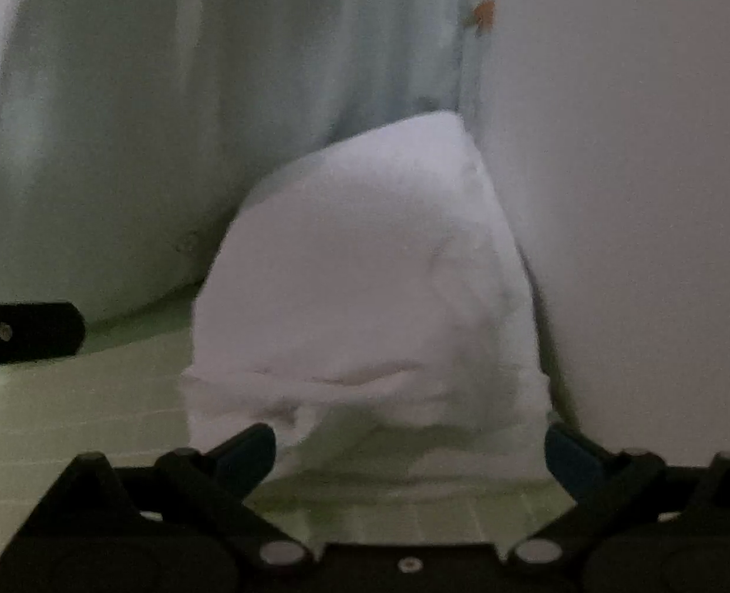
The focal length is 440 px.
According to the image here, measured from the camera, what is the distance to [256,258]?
15.46 inches

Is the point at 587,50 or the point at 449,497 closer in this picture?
the point at 587,50

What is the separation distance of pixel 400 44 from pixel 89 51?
0.909 feet

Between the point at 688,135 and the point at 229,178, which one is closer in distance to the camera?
the point at 688,135

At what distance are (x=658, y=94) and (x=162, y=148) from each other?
15.28 inches

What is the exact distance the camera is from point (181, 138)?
1.188 ft

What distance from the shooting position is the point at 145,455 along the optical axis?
1.098 feet

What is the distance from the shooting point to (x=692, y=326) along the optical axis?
0.183 meters

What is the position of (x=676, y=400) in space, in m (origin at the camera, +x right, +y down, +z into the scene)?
(0.179, 0.059, 0.202)

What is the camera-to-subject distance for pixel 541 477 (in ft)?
0.937

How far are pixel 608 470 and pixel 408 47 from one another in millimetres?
368

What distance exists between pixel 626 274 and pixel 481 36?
23.1cm

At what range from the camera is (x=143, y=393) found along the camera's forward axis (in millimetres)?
400

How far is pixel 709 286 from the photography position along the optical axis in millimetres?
167

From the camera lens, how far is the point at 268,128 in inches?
15.17

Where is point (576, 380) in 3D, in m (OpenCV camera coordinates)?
(0.161, 0.064, 0.302)

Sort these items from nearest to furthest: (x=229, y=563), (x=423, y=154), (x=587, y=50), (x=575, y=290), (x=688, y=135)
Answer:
(x=229, y=563)
(x=688, y=135)
(x=587, y=50)
(x=575, y=290)
(x=423, y=154)

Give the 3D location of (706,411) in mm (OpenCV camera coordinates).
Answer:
(184, 61, 178)

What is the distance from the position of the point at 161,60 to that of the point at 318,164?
0.629 feet

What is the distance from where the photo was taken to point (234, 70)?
33.7 cm

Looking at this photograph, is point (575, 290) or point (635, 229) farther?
point (575, 290)

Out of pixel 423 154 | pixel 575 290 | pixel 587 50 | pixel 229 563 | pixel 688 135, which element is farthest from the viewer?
pixel 423 154

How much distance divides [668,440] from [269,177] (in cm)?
41.4
